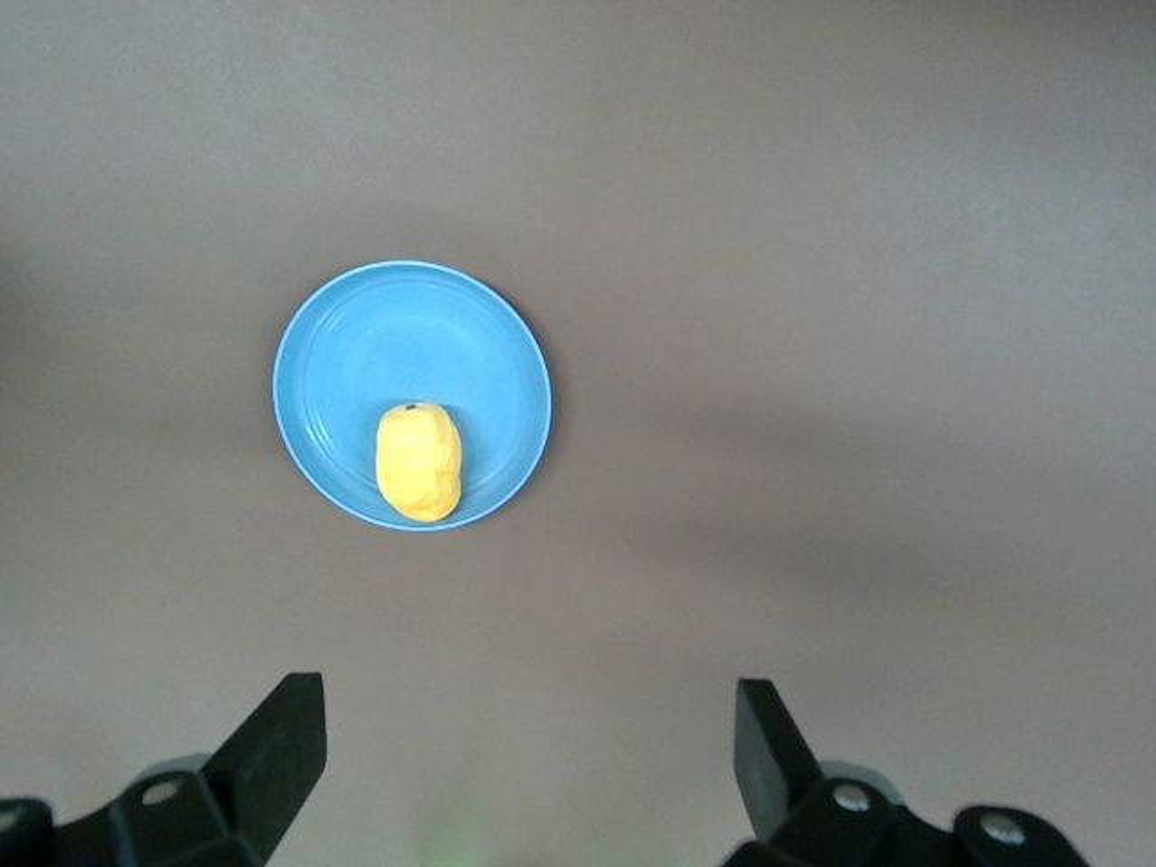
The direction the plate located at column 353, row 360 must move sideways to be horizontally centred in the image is right.
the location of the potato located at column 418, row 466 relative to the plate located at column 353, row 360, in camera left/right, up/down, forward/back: 54 millimeters to the right, 77 millimeters down and 26 millimeters back
